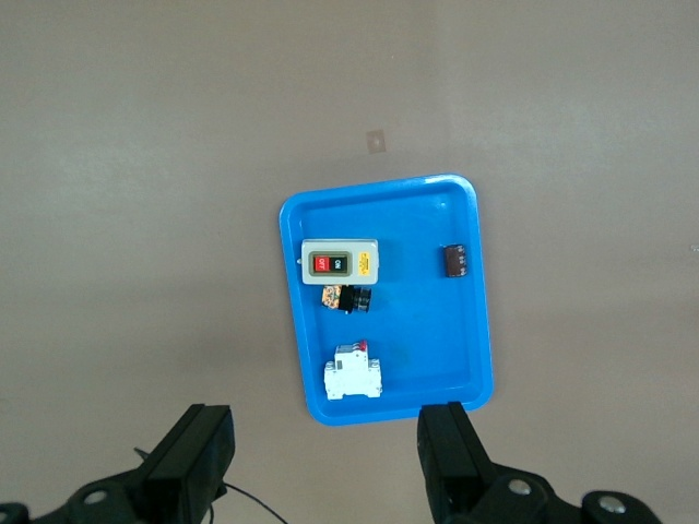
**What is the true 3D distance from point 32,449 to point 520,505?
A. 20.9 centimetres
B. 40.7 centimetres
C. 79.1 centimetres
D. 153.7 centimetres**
C

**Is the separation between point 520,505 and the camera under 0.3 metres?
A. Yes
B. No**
A

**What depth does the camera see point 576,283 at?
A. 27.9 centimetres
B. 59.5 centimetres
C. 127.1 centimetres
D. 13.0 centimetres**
B

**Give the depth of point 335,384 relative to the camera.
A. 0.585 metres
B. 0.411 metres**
A

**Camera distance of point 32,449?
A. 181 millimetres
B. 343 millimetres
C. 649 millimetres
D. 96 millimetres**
C

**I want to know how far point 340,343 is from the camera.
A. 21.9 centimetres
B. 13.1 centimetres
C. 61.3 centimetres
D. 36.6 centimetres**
C

